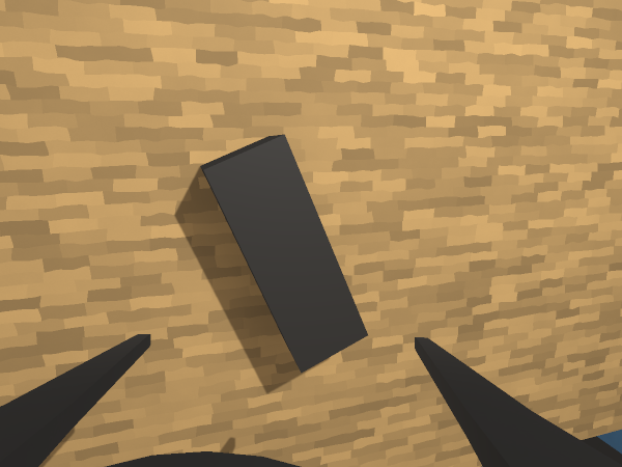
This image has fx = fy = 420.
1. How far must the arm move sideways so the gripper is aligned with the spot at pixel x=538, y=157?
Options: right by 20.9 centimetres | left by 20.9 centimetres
right by 20.9 centimetres
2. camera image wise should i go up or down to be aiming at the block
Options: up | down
up
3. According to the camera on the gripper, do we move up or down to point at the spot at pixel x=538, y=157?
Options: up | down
up
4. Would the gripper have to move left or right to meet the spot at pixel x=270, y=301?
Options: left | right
left
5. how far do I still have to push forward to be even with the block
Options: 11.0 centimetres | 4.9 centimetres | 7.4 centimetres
11.0 centimetres
